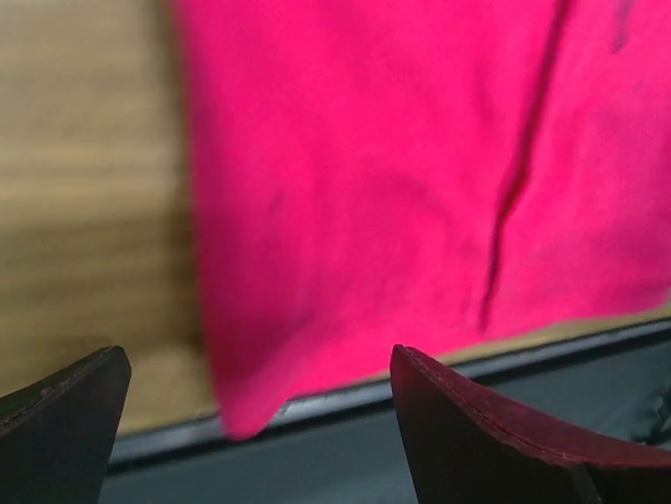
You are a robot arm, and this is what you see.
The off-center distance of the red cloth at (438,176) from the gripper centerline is 5.9 cm to the right.
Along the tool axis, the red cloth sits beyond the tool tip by 5.1 cm.
